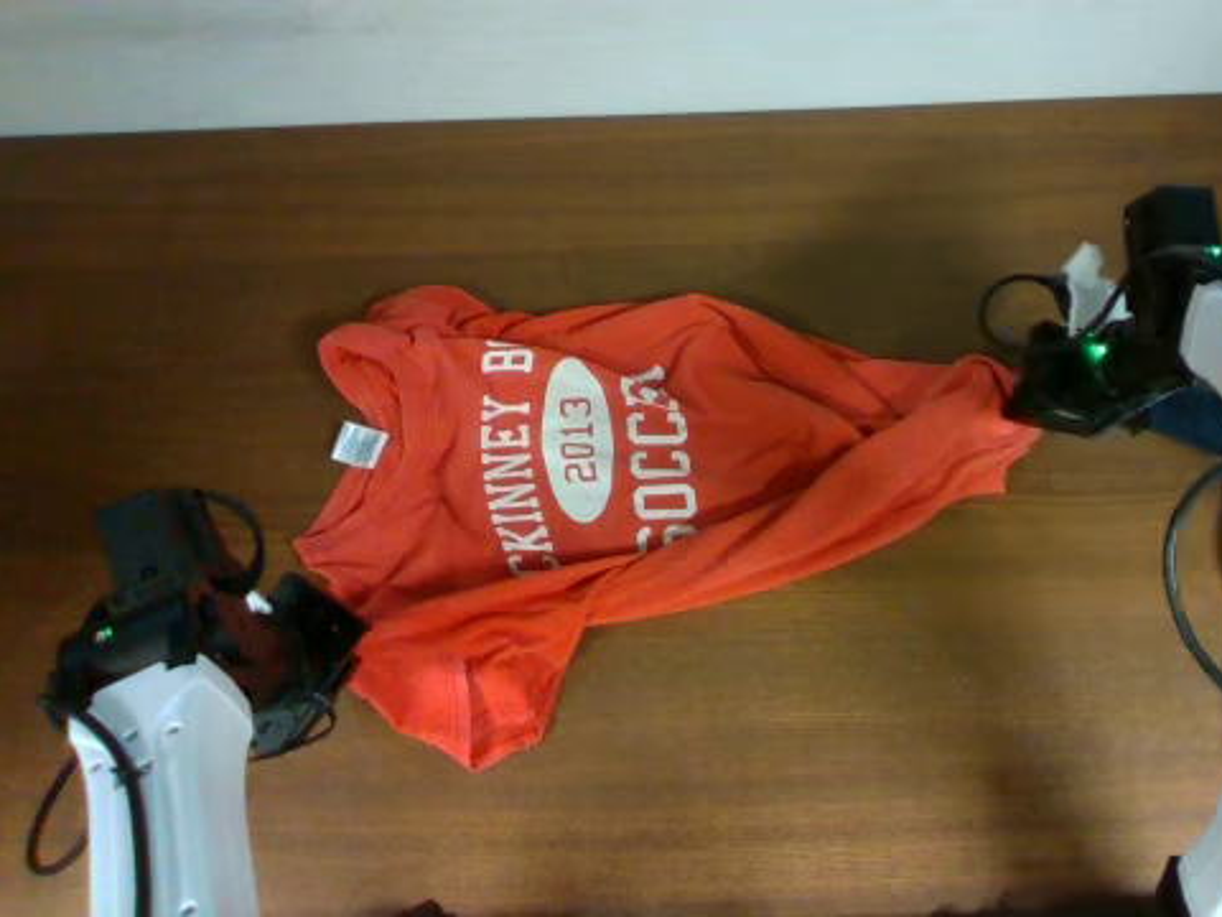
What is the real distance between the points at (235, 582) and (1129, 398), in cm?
59.6
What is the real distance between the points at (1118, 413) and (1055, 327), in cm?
8.1
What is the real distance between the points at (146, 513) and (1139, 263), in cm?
63.4
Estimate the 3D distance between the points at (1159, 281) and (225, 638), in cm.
56.0
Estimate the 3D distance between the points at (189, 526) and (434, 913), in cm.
27.1
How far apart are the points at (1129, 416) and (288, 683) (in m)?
0.606
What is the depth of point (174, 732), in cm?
50.7
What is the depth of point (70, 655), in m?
0.552
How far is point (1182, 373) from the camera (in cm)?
77.8
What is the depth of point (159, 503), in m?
0.630
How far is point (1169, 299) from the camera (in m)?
0.707
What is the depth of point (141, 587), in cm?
61.6
